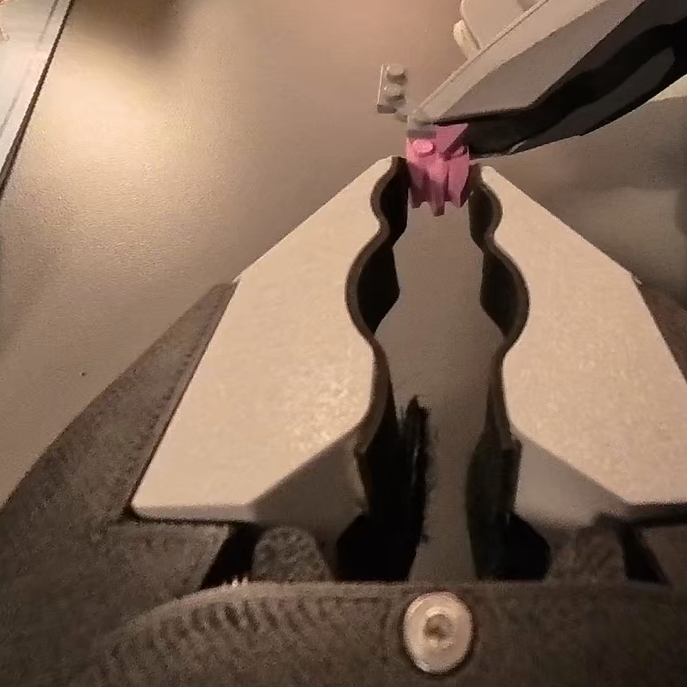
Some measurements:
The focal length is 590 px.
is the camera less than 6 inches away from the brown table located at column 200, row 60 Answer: no
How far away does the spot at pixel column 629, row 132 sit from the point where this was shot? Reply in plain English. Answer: It's roughly 10.2 inches from the lens.
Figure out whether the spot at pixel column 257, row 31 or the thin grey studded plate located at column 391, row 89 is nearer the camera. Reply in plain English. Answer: The thin grey studded plate located at column 391, row 89 is nearer the lens.
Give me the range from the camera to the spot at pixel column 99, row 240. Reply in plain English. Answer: 7.7 inches.
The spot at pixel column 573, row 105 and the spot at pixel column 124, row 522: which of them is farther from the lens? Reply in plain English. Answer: The spot at pixel column 573, row 105, by depth.
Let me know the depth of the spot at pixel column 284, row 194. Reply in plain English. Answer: It's about 8.4 inches away.
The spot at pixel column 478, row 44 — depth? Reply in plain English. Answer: It's 6.6 inches away.
